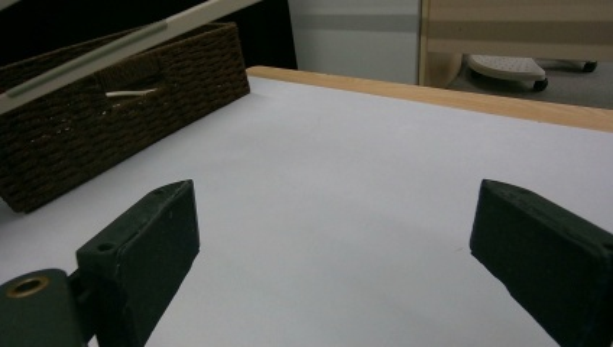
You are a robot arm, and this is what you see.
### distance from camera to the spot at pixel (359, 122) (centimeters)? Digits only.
42.2

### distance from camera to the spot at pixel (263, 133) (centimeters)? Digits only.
43.9

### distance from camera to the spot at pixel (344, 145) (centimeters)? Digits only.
38.4

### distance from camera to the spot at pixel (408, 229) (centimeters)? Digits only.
26.5

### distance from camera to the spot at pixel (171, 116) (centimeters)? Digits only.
47.2

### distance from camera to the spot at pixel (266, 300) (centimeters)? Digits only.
23.3

